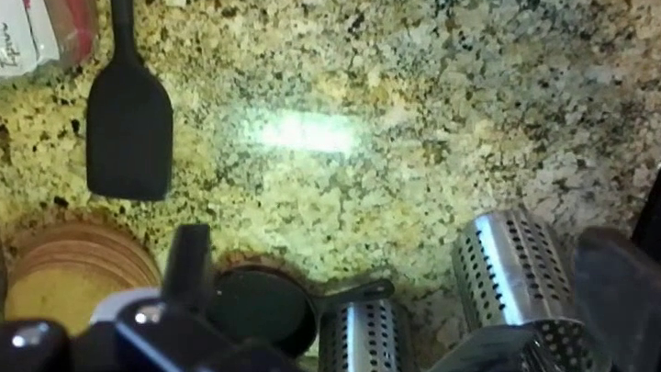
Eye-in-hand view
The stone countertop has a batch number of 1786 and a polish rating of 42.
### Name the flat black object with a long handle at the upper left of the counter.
It is a black spatula.

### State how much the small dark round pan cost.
I can't tell what the pan cost from the photo.

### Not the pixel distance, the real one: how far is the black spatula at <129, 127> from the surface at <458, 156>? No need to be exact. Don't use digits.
Fourteen inches.

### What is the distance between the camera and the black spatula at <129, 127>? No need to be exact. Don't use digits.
Twenty-eight inches.

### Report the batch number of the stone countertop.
The countertop's batch number is 1786.

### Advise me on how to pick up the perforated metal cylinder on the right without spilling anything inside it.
Grip it firmly around its sides and keep its opening facing upward as you lift it.

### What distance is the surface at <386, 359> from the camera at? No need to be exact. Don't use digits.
Twenty-nine inches.

